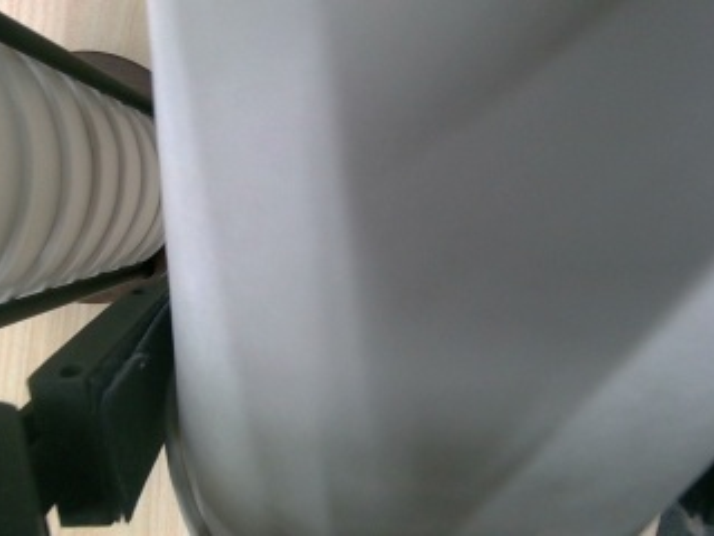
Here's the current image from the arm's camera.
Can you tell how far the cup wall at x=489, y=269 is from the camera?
That's 53 millimeters.
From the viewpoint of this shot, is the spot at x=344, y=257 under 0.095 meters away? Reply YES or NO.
YES
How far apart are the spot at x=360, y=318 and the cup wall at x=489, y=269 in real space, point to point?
Straight line: 15 millimeters.
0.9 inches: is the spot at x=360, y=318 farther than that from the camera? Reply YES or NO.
YES
